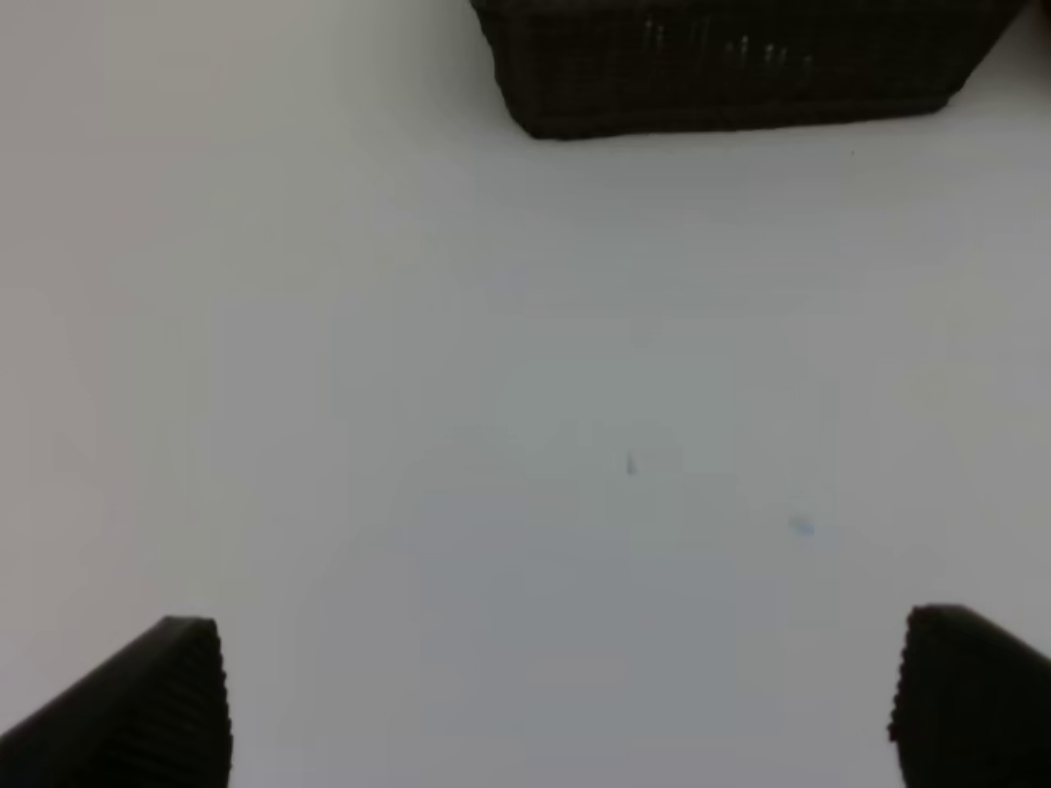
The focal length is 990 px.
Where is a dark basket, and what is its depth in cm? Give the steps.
Pixel: (739, 74)
Edge pixels: (495, 70), (974, 70)
Size in the image = 974 - 495 = 479 px
Real size ~ 24.0 cm
Depth = focal length * real size / size in the image = 990 * 24.0 / 479 = 49.6 cm
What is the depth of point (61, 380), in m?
0.431
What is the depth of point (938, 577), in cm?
39.4
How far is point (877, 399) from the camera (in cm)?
43.8
